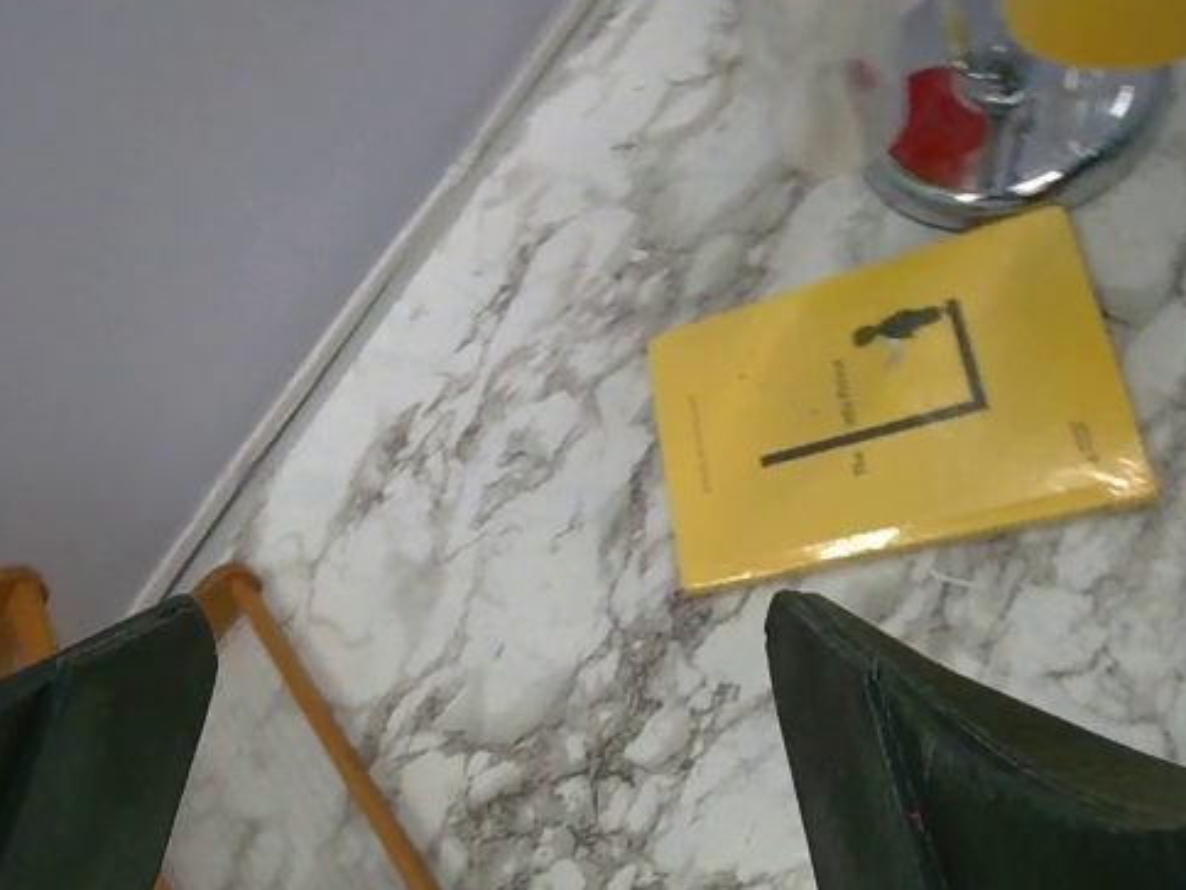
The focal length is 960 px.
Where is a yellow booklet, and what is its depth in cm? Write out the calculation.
Pixel: (927, 395)
Endpoints: (663, 443), (1112, 351)
Size in the image = √((1112 − 663)² + (443 − 351)²) = 458 px
True size ≈ 21.4 cm
Distance = focal length × true size ÷ size in the image = 960 × 21.4 ÷ 458 = 44.9 cm
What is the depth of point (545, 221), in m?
0.62
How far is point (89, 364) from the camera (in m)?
0.59
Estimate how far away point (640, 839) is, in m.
0.48
